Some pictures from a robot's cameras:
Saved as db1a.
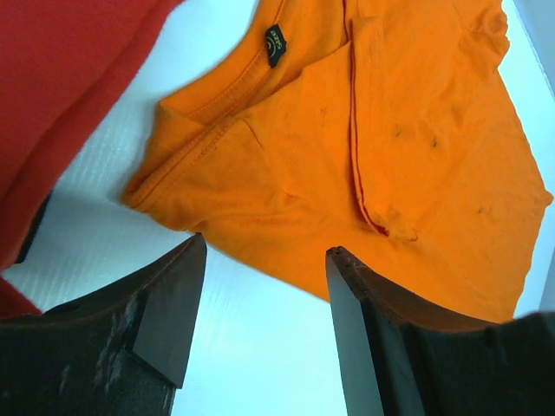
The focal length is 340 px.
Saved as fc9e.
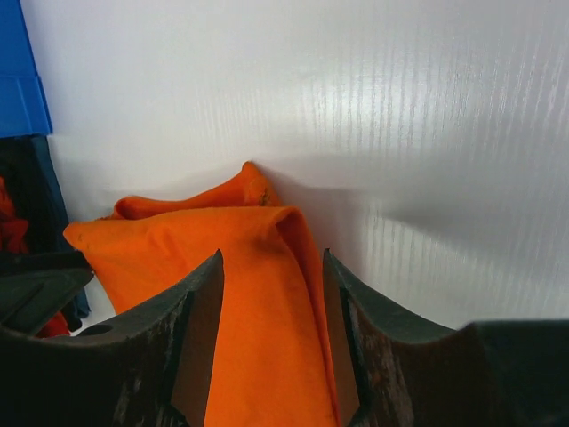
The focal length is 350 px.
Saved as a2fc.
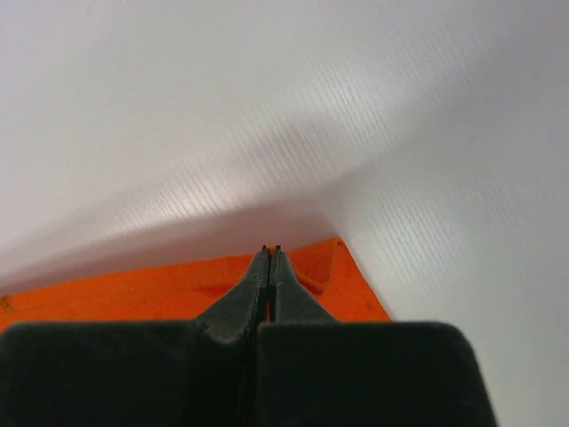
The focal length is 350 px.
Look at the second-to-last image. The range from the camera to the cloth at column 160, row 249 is 234 millimetres.
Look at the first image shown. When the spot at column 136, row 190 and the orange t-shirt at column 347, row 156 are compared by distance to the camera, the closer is the spot at column 136, row 190.
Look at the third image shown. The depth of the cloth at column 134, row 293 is 197 millimetres.
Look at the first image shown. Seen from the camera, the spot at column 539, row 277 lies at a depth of 612 millimetres.
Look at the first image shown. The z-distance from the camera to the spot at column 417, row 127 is 305 millimetres.
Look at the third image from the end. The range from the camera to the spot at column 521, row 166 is 481 millimetres.
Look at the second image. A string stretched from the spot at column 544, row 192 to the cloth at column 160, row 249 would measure 212 millimetres.
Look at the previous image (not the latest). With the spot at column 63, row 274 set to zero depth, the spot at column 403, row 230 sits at -124 millimetres.
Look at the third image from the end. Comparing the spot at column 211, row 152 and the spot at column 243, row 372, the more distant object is the spot at column 243, row 372.
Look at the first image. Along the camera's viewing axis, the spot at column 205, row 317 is 202 millimetres out.
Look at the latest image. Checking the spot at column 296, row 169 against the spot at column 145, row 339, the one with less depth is the spot at column 145, row 339.
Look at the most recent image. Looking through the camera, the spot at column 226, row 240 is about 240 millimetres away.
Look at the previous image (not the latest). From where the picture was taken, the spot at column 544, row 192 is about 127 millimetres away.
